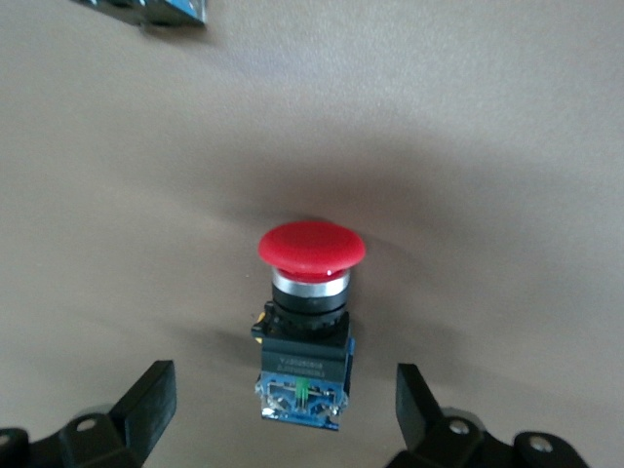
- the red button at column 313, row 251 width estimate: 3.8 cm
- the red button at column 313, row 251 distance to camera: 13.0 cm
